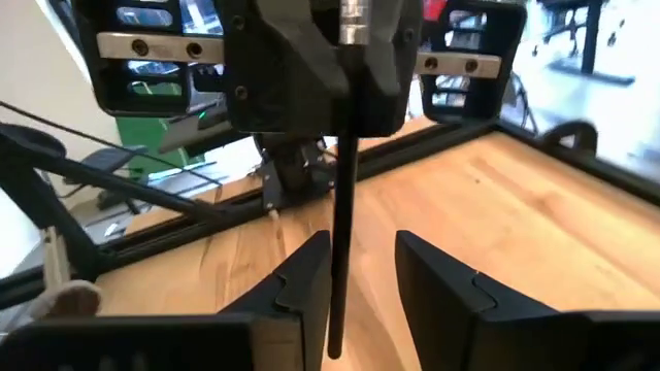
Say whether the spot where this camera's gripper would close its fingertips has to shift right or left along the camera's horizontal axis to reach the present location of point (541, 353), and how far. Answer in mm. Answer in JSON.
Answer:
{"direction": "right", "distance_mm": 16}

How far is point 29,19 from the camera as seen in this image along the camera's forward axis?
2433mm

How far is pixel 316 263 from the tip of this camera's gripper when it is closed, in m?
0.034

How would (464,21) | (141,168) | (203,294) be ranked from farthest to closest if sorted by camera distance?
(141,168) > (203,294) > (464,21)

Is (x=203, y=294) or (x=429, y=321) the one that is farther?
(x=203, y=294)

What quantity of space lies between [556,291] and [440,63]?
272mm

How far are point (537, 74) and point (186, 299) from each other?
3529mm

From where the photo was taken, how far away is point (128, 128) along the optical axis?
268.7 centimetres

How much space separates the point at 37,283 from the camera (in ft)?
1.778

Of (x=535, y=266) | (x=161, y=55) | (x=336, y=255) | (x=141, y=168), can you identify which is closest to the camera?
(x=336, y=255)

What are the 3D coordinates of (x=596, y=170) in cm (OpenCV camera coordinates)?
(33.4, -1.9, 42.3)

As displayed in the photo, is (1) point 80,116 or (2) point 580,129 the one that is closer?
(2) point 580,129

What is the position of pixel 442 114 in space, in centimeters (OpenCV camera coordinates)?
(5.4, -3.6, 16.8)

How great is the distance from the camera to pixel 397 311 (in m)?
0.338

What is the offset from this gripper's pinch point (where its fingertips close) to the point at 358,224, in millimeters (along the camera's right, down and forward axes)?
(21, 37, 368)

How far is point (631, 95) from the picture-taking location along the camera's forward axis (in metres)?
2.276

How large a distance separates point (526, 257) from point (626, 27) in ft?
12.716

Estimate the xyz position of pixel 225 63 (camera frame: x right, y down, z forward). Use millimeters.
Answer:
(-42, -46, 125)

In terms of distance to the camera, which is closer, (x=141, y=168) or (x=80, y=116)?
(x=141, y=168)

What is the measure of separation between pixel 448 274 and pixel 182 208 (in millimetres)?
528

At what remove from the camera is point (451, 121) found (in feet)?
0.555

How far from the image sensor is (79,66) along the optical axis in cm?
263.8

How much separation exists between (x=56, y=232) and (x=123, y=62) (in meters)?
0.504

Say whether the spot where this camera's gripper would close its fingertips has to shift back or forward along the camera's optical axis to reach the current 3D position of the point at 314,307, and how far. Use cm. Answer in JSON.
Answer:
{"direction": "back", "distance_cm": 4.0}

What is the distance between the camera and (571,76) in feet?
9.153

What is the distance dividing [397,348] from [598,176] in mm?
343

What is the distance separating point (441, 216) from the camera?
1.449 ft
